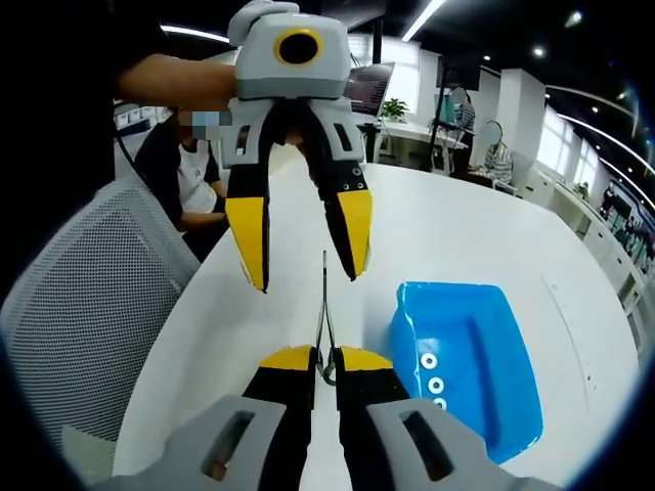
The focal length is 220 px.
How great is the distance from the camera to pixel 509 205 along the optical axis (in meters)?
0.508

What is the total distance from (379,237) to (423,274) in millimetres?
90

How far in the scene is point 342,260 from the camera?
12.5 cm

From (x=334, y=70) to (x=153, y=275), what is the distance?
281 millimetres

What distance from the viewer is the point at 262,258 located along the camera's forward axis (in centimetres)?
10.3

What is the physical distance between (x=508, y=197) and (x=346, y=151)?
77.6 cm

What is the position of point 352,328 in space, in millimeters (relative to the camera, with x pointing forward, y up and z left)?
(201, -77, -23)

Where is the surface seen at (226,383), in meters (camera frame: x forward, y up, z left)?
(0.146, -0.115, 0.088)

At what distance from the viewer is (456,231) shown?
1.155ft

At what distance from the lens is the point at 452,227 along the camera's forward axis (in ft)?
1.189

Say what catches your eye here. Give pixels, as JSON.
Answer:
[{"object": "tweezers", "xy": [325, 298]}]

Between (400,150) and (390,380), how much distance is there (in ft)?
10.088

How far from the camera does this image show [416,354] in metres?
0.125

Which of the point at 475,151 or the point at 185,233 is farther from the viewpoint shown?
the point at 475,151

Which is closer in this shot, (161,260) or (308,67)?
(308,67)

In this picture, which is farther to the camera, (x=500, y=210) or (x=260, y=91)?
(x=500, y=210)

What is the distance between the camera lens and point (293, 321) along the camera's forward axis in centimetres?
20.4

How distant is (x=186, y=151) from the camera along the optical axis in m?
0.560
